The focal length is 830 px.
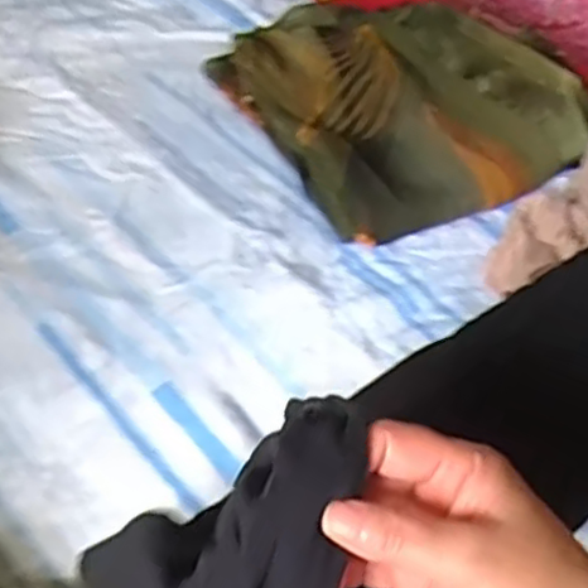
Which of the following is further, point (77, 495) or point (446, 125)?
point (446, 125)

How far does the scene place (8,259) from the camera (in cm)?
65.6

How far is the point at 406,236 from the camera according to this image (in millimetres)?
645

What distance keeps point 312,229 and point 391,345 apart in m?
0.13

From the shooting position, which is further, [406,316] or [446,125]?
[446,125]

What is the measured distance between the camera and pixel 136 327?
0.60 m

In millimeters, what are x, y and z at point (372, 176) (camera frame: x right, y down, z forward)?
(63, -93, 653)

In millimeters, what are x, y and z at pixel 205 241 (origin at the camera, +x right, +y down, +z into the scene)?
(-68, -40, 650)

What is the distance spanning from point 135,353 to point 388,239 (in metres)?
0.21

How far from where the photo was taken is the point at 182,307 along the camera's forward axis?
1.978 ft

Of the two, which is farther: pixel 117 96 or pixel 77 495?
pixel 117 96

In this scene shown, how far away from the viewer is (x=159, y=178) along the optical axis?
706 millimetres

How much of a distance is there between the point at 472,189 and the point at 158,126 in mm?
281

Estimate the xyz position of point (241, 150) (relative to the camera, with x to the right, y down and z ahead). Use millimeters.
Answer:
(-44, -123, 723)

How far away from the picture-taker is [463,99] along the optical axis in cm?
74.1

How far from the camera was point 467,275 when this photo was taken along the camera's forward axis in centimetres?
63.1

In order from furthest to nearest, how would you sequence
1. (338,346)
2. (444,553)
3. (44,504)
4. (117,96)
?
(117,96) > (338,346) > (44,504) > (444,553)

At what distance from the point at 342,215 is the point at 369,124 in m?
0.10

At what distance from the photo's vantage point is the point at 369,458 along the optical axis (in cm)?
33.0

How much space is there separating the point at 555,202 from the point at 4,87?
1.615ft

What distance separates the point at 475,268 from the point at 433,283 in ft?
0.13

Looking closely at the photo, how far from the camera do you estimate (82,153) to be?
730 mm

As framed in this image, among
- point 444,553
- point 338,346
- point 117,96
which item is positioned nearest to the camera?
point 444,553
